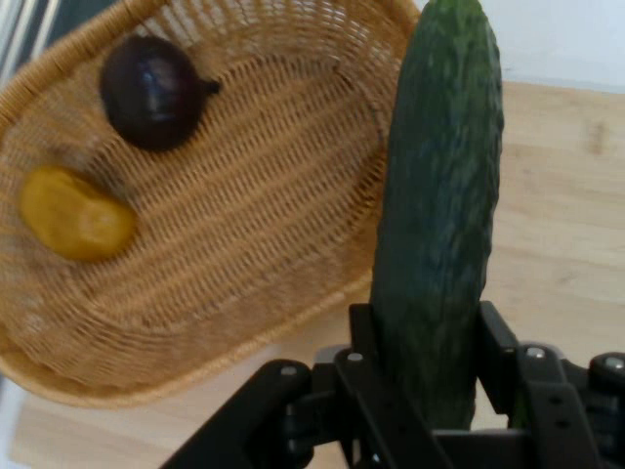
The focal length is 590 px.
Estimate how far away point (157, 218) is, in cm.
46.0
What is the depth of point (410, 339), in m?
0.161
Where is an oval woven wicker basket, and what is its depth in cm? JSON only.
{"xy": [264, 226], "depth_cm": 43.8}
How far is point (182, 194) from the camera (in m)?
0.459
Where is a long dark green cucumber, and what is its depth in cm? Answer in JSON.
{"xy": [437, 195], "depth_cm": 15.5}
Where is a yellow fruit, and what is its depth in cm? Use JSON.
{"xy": [76, 216], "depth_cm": 42.0}
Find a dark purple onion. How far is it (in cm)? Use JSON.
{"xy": [152, 91], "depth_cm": 39.9}
